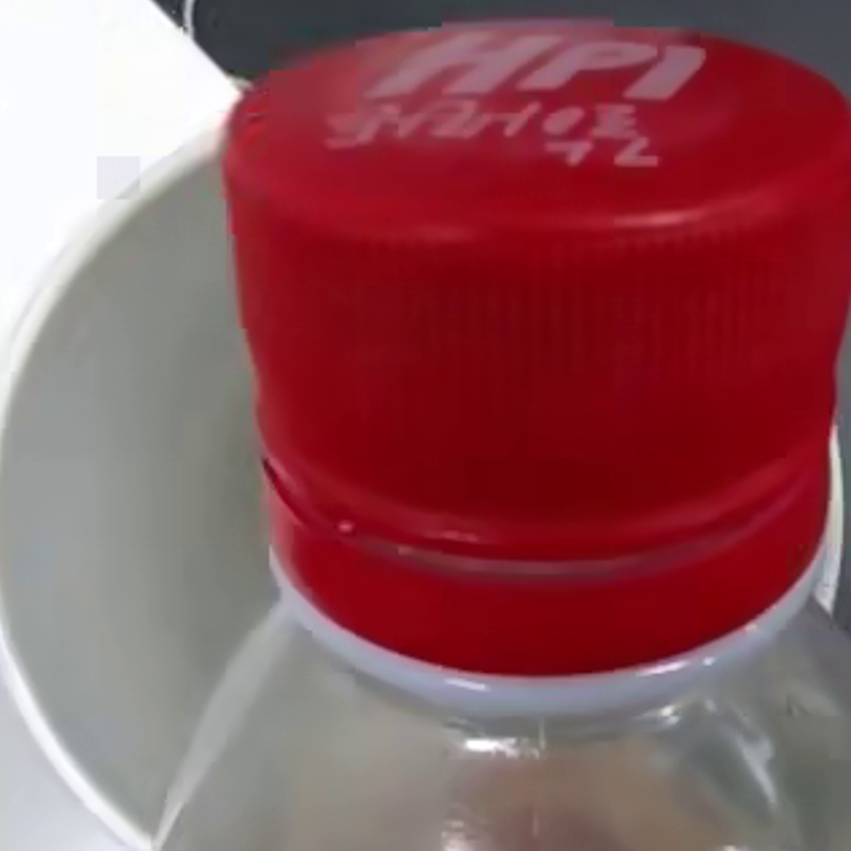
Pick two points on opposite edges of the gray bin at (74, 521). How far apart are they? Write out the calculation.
Actual size ≈ 14.8 cm
Edge pixels: (88, 228), (146, 842)
Apparent size = √((146 − 88)² + (842 − 228)²) = 617 px
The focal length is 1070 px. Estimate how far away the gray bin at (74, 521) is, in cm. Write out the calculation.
Depth = focal length × actual size ÷ apparent size = 1070 × 14.8 ÷ 617 = 25.7 cm
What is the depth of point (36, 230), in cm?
49.5
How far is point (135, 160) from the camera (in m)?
0.498
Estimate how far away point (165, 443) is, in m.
0.331
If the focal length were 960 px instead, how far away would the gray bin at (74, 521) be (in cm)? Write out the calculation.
Depth = focal length × actual size ÷ apparent size = 960 × 14.8 ÷ 617 = 23.0 cm
